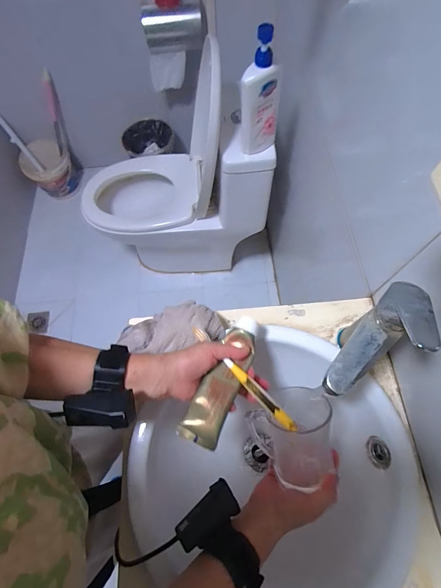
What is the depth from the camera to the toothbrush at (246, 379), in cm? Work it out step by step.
Edges: (194, 329), (296, 430)
True size parallel to the image plane: about 18.6 cm
Apparent size = sqrt((296 - 194)^2 + (430 - 329)^2) = 144 px
Focal length: about 300 px
Depth = focal length * true size / apparent size = 300 * 18.6 / 144 = 38.8 cm
